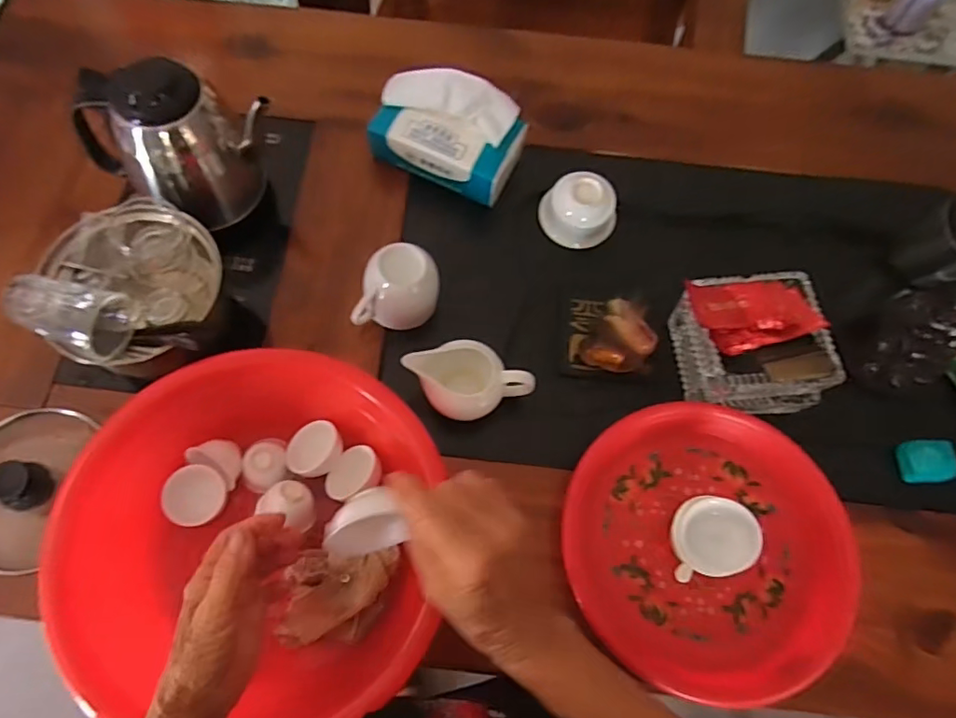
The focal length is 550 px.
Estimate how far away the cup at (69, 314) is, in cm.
48.6
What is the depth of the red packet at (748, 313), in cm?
52.8
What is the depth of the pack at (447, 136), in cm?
61.4
